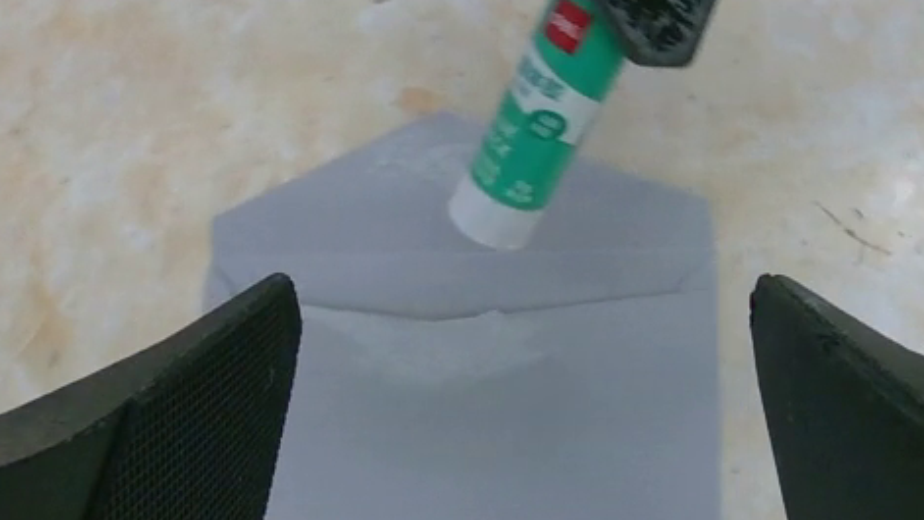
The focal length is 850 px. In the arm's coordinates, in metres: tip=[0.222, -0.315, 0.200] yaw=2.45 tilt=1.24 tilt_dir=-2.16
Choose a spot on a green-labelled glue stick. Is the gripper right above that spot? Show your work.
Green-labelled glue stick: pixel (571, 57)
Going straight down, the gripper lands at: (670, 407)
Error right in the image ≈ 0.010 m (measured in the arm's xy plane; from this camera angle, the point appears left of the landing spot)
Error up in the image ≈ 0.045 m
Image right, in the arm's axes = (cos(yaw), sin(yaw)) = (cos(2.45), sin(2.45)) = (-0.770, 0.638)
Image up, in the arm's axes = (-sin(yaw), cos(yaw)) = (-0.638, -0.770)
Move = error right × image right + error up × image up = 0.010 × (-0.770, 0.638) + 0.045 × (-0.638, -0.770) = (-0.036, -0.028) m
Goal = tip + move = (0.222, -0.315) + (-0.036, -0.028) = (0.186, -0.343) m
Length of the move = √((-0.036)² + (-0.028)²) = 0.046 m
Lined up (within 0.02 m)? 0.046 ≥ 0.02, so no
